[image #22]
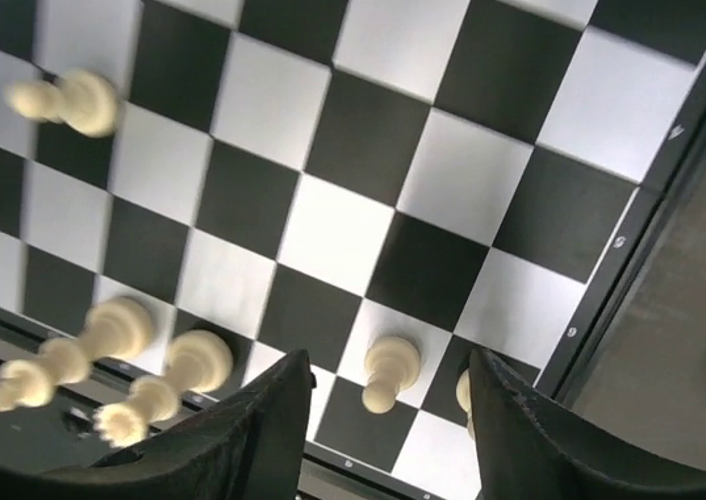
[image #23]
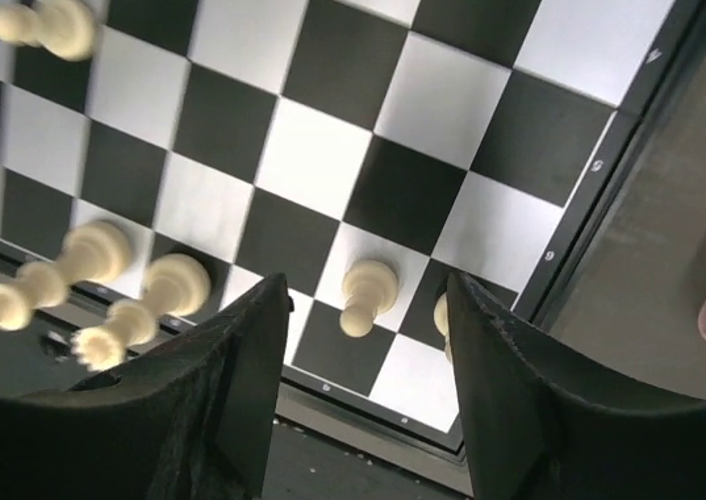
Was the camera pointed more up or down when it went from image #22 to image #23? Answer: down
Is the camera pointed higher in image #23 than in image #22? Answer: no
